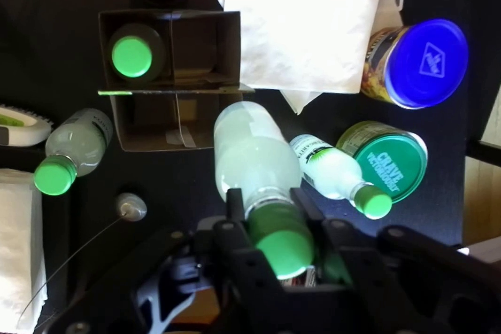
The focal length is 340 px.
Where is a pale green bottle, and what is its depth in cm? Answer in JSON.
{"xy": [256, 155], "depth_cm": 17.8}
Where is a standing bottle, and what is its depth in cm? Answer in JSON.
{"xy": [80, 140], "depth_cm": 29.9}
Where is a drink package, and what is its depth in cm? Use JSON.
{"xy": [203, 49], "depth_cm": 38.1}
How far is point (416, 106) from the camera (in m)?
0.373
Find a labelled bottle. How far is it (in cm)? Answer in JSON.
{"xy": [327, 170], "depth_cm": 34.7}
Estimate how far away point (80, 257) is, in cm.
45.6
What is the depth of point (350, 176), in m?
0.329
